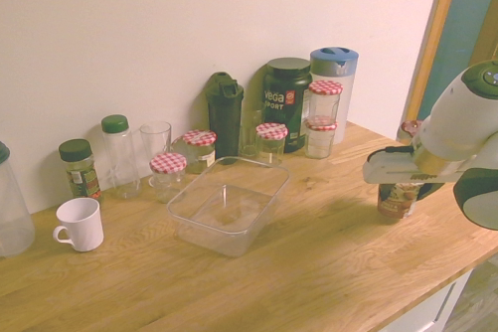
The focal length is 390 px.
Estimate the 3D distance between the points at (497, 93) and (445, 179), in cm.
24.0
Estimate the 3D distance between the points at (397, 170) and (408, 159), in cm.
2.9
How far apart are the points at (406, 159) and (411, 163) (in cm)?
1.0
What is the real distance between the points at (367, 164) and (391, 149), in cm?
5.7
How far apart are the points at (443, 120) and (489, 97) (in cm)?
6.2
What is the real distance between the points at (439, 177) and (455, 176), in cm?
2.5
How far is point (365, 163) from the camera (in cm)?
70.5
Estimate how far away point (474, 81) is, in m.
0.493
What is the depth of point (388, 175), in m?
0.687
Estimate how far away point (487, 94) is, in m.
0.480
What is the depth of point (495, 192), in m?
0.472
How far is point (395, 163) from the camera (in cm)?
65.2
